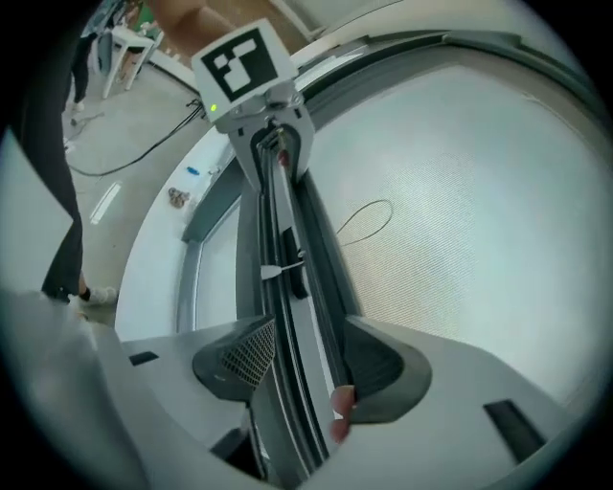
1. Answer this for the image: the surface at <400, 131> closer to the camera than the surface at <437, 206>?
no
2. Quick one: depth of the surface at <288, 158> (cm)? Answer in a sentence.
The depth is 20.7 centimeters.
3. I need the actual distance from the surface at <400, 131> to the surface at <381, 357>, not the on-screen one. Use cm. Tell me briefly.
Straight line: 35.2 centimeters.
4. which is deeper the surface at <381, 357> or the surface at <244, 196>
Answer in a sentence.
It would be the surface at <244, 196>.
